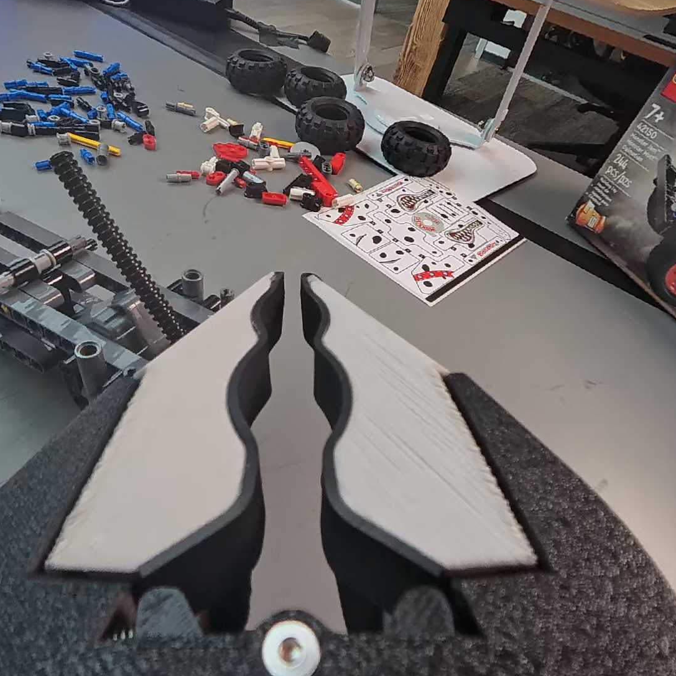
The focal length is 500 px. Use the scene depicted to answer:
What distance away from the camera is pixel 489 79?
324.3 centimetres

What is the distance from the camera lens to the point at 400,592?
2.77 inches

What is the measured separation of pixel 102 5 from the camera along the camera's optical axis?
1.719 feet

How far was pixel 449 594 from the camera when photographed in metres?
0.064

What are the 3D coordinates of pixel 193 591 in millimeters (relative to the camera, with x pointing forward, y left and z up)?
(68, 20, -35)

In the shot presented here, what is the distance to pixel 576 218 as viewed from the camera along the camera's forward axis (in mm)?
410

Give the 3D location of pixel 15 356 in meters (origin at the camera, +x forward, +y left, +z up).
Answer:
(0.182, 0.125, -0.007)

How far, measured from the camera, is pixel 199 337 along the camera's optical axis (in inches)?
4.11

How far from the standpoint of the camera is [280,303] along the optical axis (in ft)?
0.447

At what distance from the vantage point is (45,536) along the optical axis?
6.4cm

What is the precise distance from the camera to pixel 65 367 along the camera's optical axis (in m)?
0.155
